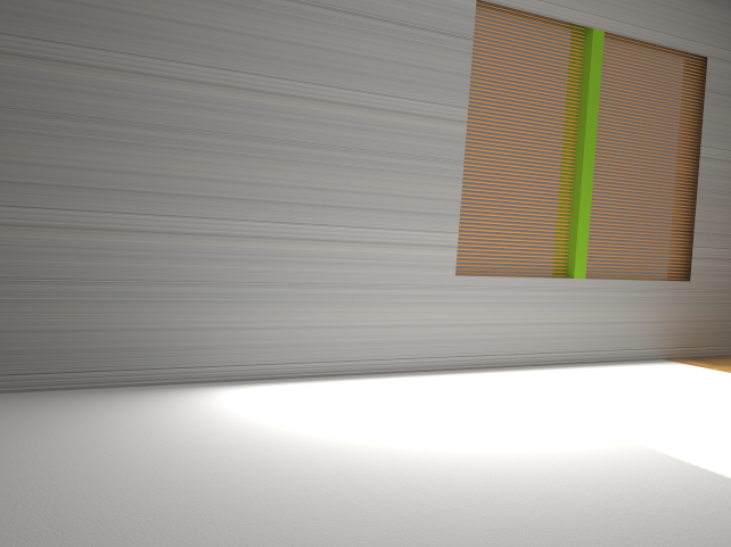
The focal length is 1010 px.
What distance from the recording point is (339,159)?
633 cm

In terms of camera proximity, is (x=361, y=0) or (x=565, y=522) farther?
(x=361, y=0)

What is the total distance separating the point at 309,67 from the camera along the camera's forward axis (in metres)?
6.11

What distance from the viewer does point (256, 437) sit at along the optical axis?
4.69m

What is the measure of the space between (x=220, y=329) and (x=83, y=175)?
4.08 feet

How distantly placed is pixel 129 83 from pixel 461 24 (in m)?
2.56

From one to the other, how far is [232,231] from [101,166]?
0.91m

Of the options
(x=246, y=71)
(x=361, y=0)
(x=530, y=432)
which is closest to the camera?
(x=530, y=432)

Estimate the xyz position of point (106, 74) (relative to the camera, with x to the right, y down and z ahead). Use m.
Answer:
(-1.39, -1.07, 5.28)

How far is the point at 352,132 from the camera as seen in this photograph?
637 centimetres

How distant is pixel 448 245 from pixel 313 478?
318 centimetres

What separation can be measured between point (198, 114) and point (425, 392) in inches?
84.9

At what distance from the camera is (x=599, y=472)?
4.62 metres

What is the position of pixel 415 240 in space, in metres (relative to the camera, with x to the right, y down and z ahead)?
(0.33, -0.23, 6.80)

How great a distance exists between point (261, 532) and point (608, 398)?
12.1ft

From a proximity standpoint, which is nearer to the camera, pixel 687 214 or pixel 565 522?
pixel 565 522

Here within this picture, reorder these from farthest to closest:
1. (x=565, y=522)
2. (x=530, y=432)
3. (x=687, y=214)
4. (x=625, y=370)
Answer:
1. (x=687, y=214)
2. (x=625, y=370)
3. (x=530, y=432)
4. (x=565, y=522)

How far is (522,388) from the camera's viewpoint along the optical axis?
6.66 meters

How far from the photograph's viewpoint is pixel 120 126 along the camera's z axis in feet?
17.6

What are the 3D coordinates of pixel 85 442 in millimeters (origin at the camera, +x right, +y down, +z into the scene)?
(-1198, 726, 4305)

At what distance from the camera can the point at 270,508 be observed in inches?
144

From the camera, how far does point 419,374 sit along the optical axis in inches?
269

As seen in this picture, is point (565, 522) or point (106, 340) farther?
point (106, 340)
